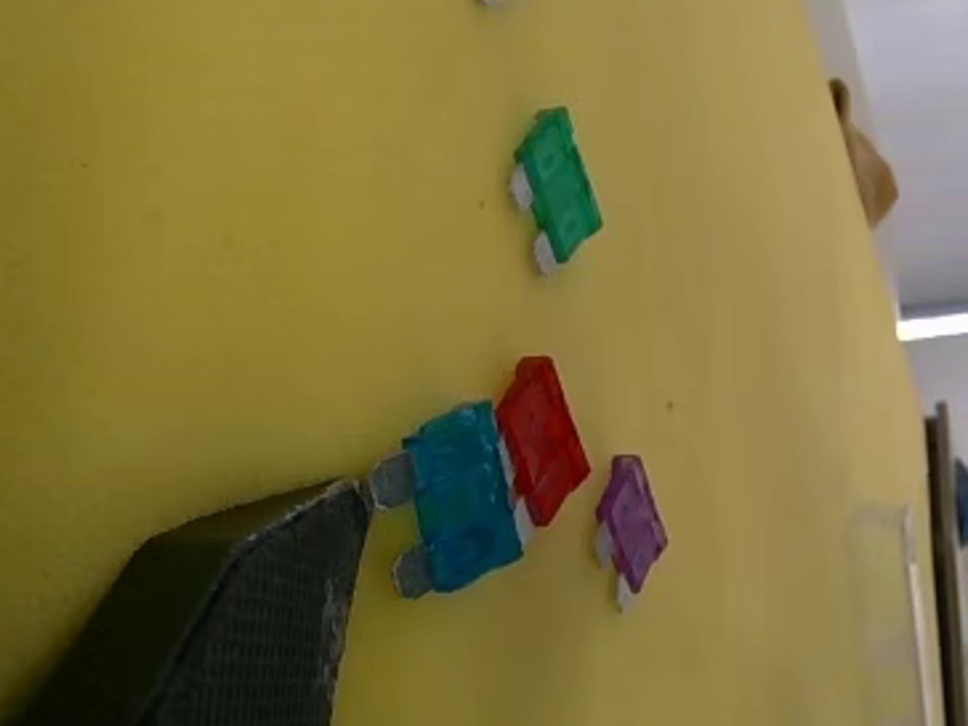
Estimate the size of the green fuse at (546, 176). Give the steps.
Physical size ~ 2.0 cm
Opposite edges: (530, 122), (572, 257)
Apparent size = sqrt((572 - 530)**2 + (257 - 122)**2) = 141 px
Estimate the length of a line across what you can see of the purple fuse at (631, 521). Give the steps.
Physical size ~ 2.3 cm
Opposite edges: (631, 456), (631, 602)
Apparent size = 602 - 456 = 146 px
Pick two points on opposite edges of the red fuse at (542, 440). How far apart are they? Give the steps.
Physical size ~ 2.2 cm
Opposite edges: (524, 357), (558, 513)
Apparent size = sqrt((558 - 524)**2 + (513 - 357)**2) = 160 px
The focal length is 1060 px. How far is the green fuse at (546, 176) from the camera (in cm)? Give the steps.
Depth = focal length * physical size / apparent size = 1060 * 2.0 / 141 = 15.0 cm
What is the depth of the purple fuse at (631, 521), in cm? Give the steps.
Depth = focal length * physical size / apparent size = 1060 * 2.3 / 146 = 16.7 cm
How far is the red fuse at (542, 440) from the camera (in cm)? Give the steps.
Depth = focal length * physical size / apparent size = 1060 * 2.2 / 160 = 14.6 cm
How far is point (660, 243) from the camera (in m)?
0.213
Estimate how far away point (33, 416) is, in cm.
6.8
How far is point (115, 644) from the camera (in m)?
0.064
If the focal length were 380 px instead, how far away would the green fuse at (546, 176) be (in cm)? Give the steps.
Depth = focal length * physical size / apparent size = 380 * 2.0 / 141 = 5.4 cm
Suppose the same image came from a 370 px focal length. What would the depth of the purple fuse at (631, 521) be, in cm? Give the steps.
Depth = focal length * physical size / apparent size = 370 * 2.3 / 146 = 5.8 cm
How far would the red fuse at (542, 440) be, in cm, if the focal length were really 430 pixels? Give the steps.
Depth = focal length * physical size / apparent size = 430 * 2.2 / 160 = 5.9 cm
